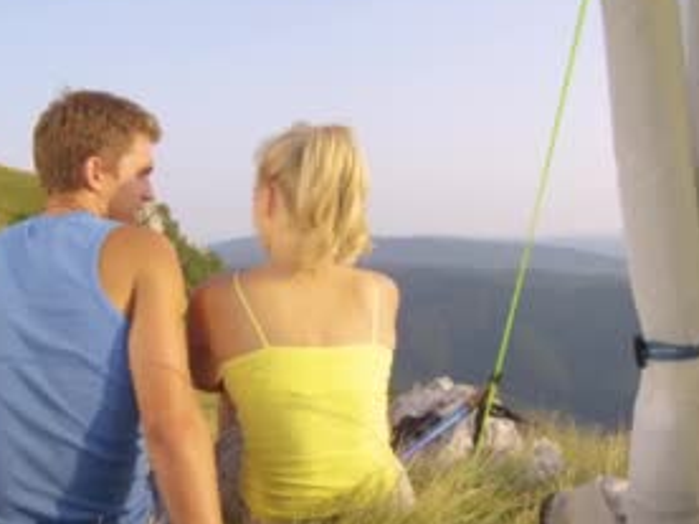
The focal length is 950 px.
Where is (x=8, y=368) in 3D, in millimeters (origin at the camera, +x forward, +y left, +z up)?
(1732, 637, -199)

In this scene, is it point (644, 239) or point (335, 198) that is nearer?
point (644, 239)

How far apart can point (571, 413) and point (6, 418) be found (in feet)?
9.46

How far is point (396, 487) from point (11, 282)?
37.9 inches

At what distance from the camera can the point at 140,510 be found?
195 centimetres

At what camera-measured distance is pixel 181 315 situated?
1746mm

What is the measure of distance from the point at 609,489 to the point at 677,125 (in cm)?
55

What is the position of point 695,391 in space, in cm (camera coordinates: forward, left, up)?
(119, -42, -16)

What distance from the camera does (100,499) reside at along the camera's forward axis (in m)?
1.87

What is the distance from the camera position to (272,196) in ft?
6.49

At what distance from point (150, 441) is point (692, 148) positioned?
1.00m

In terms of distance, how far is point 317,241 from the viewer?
1943mm

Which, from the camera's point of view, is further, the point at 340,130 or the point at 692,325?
the point at 340,130

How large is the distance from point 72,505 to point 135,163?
0.70 metres

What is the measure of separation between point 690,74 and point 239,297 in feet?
3.26

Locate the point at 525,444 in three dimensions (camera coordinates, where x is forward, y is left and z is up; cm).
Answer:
(353, -64, -67)

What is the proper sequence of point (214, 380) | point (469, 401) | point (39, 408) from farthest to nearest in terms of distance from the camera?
1. point (469, 401)
2. point (214, 380)
3. point (39, 408)

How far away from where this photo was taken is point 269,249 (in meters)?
2.00

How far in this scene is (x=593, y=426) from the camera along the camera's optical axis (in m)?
3.90

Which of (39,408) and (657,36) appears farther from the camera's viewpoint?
(39,408)

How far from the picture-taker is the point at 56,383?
1740mm

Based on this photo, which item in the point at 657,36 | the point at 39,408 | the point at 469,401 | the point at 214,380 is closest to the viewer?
the point at 657,36

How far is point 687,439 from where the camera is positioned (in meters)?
1.20
